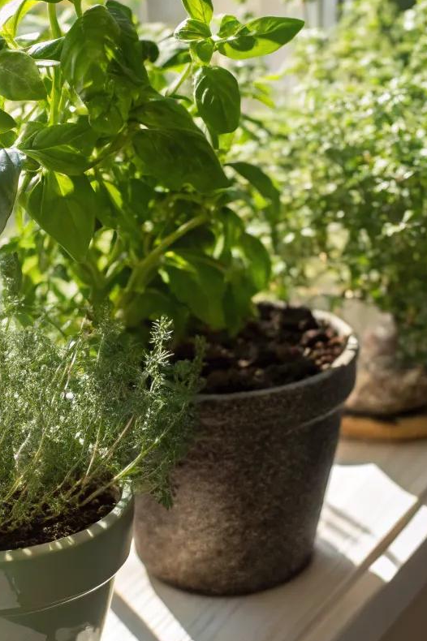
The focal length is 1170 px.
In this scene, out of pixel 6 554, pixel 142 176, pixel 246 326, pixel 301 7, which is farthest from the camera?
pixel 301 7

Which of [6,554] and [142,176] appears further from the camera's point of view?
[142,176]

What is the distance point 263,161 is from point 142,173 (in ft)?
1.13

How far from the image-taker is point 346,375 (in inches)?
37.4

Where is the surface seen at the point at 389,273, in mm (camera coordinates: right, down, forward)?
(168, -45, 1126)

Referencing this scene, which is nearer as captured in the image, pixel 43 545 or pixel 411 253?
pixel 43 545

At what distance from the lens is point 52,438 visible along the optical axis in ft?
2.41

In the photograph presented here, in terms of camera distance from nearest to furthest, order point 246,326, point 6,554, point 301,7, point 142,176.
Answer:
point 6,554 < point 142,176 < point 246,326 < point 301,7

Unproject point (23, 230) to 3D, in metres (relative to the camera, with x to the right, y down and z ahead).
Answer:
(-0.14, -0.07, 0.86)

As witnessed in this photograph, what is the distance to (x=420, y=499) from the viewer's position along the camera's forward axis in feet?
3.75

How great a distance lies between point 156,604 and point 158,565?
31 millimetres

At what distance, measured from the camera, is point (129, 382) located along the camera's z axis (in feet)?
2.58

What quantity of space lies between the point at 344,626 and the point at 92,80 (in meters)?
0.48

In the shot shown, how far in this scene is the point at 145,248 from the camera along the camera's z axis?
0.89 meters

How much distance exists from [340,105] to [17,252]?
1.30 ft

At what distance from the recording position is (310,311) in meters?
1.07

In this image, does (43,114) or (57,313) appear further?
(57,313)

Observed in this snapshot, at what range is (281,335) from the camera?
1.04 meters

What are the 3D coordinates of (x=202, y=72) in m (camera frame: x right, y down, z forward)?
(-0.01, -0.16, 0.75)

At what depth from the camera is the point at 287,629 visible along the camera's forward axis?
3.06 ft

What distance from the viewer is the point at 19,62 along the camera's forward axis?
68 centimetres

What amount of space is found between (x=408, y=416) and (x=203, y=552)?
15.9 inches

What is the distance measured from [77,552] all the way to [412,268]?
0.53 m
